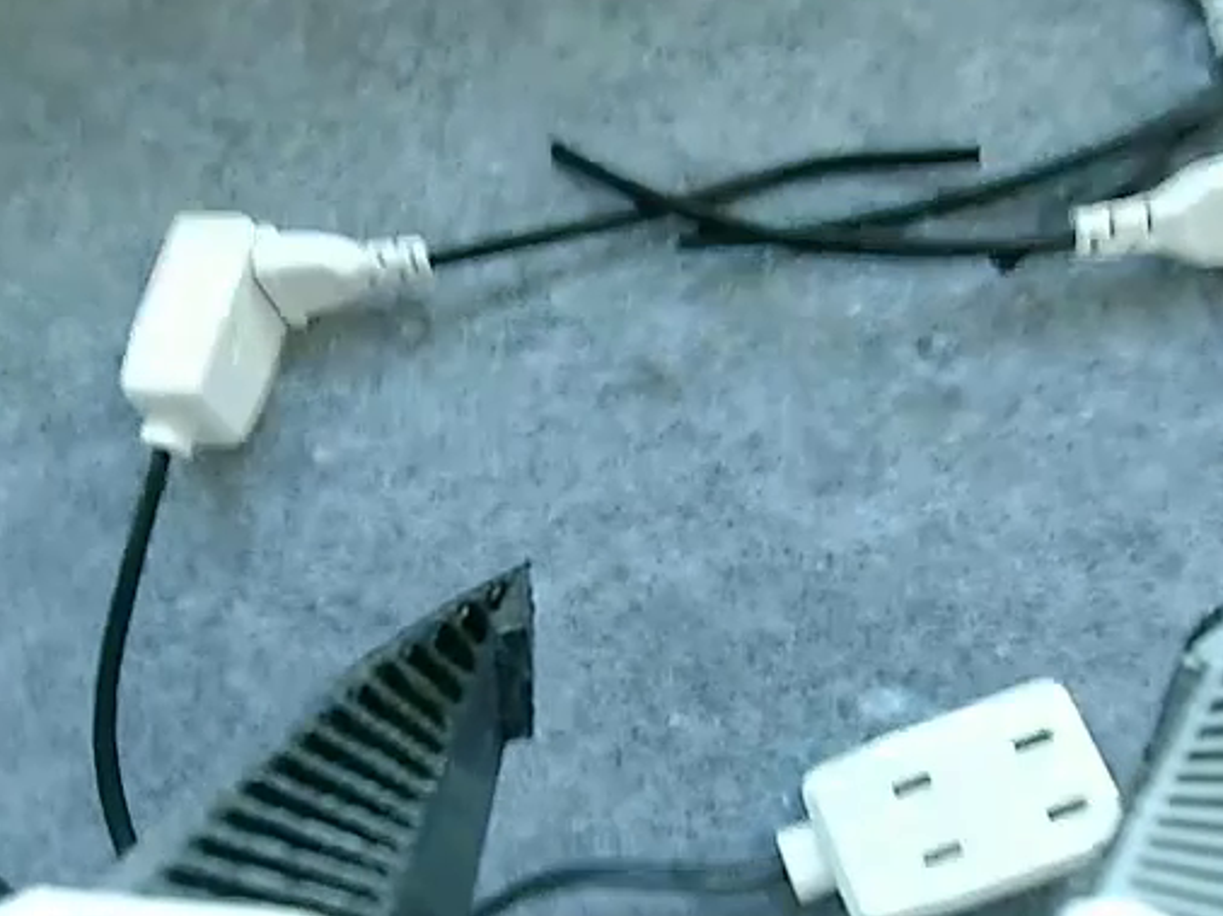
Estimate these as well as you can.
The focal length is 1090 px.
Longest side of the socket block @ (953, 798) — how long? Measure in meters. 0.056 meters
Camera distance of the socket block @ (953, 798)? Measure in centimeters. 18.1 centimeters
